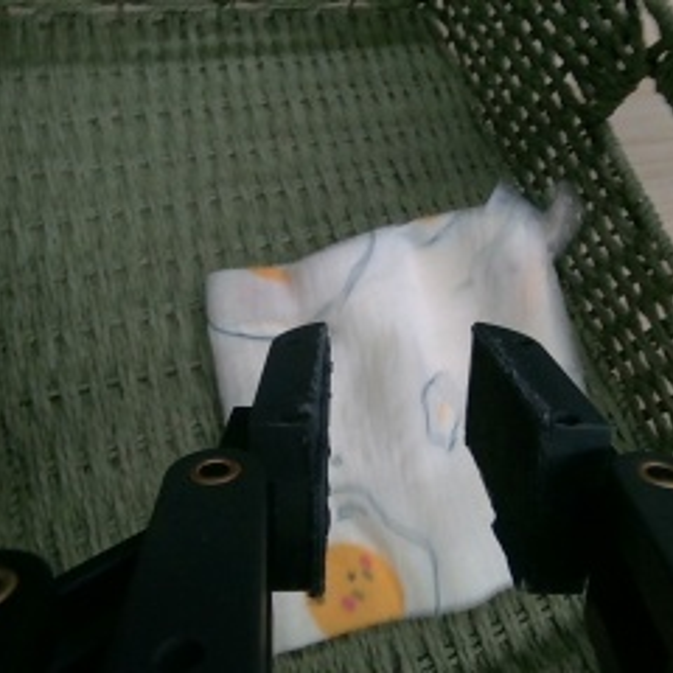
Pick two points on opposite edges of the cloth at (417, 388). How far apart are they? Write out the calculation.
Physical span ≈ 14.9 cm
Edge pixels: (382, 227), (465, 608)
Apparent span = √((465 − 382)² + (608 − 227)²) = 390 px
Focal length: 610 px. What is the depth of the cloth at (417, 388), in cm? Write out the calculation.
Distance from the camera = focal length × physical span ÷ apparent span = 610 × 14.9 ÷ 390 = 23.3 cm
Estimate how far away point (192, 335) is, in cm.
25.0
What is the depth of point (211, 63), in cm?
30.6
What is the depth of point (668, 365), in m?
0.249
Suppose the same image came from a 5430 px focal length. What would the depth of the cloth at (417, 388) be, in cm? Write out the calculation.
Distance from the camera = focal length × physical span ÷ apparent span = 5430 × 14.9 ÷ 390 = 207.5 cm
